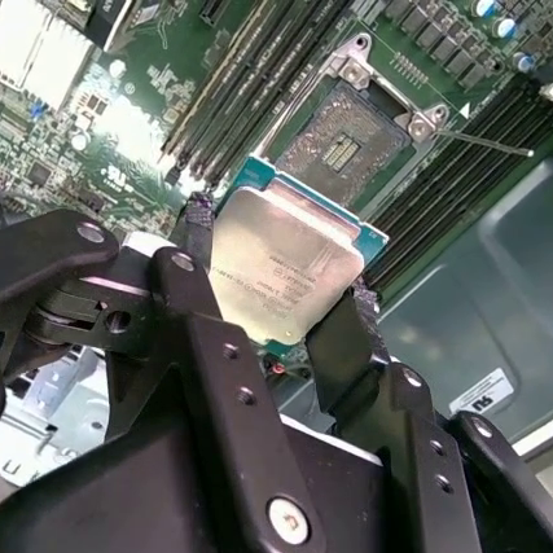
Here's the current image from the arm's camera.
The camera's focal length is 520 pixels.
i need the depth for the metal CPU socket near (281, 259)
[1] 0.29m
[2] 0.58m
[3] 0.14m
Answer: 3
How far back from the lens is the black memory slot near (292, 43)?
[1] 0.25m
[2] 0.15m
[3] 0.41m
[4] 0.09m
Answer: 1
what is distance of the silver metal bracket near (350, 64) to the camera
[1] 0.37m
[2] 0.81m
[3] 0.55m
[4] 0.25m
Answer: 4
